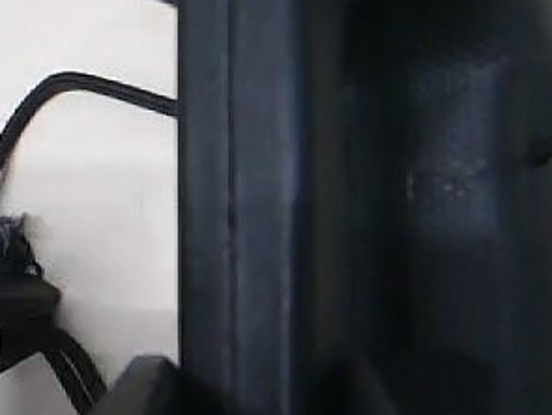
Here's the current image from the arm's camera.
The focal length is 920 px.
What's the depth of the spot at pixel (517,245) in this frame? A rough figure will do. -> It's 13 centimetres away.
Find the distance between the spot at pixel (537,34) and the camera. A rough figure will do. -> It's about 14 centimetres away.
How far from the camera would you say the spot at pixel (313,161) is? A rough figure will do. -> Its depth is about 10 centimetres.
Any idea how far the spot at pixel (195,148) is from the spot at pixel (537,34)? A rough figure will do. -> I get 6 centimetres.
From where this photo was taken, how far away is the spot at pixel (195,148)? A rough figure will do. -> 11 centimetres or so.
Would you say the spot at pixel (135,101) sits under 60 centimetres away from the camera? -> Yes.
